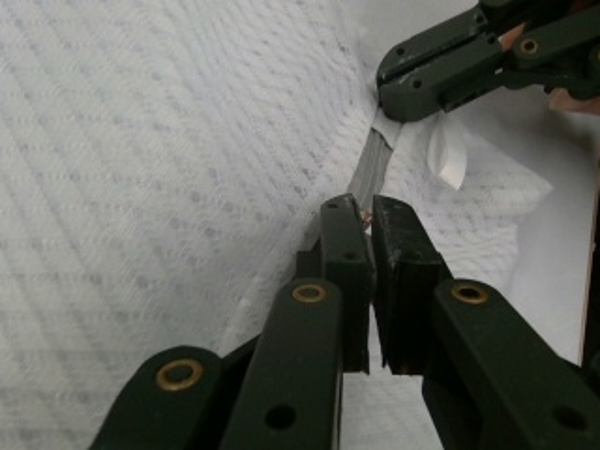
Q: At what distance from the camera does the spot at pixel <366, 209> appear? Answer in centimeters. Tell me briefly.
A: Roughly 13.3 centimetres.
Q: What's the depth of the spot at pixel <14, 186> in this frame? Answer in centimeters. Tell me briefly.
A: 9.2 centimetres from the camera.
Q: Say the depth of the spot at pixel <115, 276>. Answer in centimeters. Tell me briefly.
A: Around 9.7 centimetres.
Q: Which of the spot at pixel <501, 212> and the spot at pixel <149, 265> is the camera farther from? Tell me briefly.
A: The spot at pixel <501, 212>, by depth.
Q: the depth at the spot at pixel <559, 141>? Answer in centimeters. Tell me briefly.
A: The depth is 22.3 centimetres.
